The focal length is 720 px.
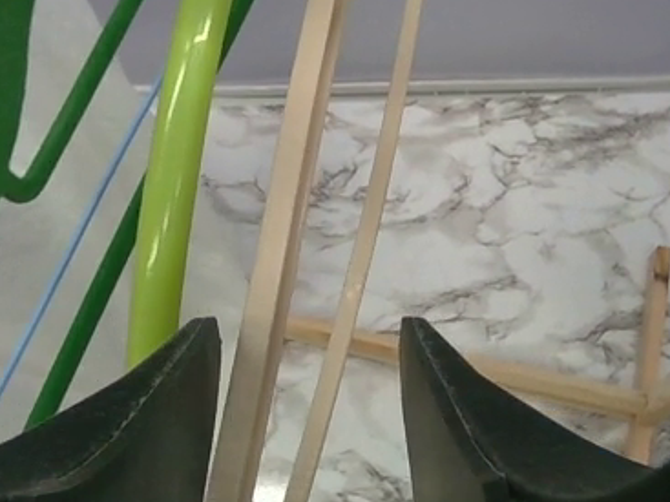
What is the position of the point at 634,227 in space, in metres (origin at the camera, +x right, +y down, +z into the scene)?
(0.257, -0.020, 0.613)

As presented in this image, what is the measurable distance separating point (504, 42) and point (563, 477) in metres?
0.64

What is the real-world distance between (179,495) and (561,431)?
61mm

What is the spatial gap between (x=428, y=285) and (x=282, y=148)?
47.3 cm

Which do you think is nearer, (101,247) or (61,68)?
(61,68)

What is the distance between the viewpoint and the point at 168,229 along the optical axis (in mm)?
150

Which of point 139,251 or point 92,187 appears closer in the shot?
point 139,251

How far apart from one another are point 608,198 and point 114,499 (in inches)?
24.07

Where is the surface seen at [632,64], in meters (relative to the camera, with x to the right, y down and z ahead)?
(0.283, -0.177, 0.674)

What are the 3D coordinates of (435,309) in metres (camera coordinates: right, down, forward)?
(0.085, 0.049, 0.608)

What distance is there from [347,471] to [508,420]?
49.7 centimetres

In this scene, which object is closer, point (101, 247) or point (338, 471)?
point (101, 247)

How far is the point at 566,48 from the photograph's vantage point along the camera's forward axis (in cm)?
66.0

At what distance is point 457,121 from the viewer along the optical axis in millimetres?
678

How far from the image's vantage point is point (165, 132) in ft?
0.49

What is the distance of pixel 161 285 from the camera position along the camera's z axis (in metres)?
0.15

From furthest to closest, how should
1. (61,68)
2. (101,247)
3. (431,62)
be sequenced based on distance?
1. (431,62)
2. (101,247)
3. (61,68)

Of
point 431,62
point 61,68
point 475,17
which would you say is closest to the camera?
point 61,68

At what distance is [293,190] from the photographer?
0.15 metres

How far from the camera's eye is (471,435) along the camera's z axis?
87 millimetres

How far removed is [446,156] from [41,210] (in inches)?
14.24

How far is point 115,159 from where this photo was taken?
452mm

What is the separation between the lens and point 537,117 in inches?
26.31
